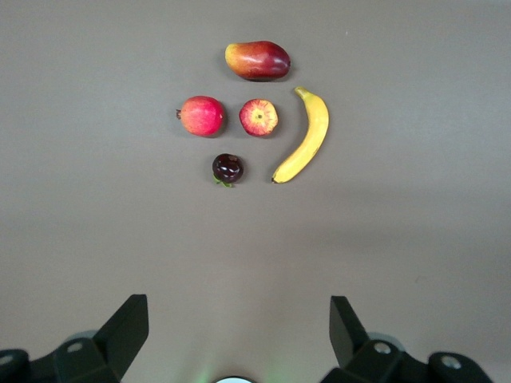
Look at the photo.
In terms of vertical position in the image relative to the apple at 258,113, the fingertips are further down.
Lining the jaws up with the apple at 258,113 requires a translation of 1 centimeter right and 17 centimeters up.
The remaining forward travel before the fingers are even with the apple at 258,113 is 41 centimeters.
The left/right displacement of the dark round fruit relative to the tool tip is 5 centimeters left.
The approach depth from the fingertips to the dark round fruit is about 43 centimeters.
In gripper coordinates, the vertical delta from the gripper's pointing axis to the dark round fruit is 8 centimeters up.
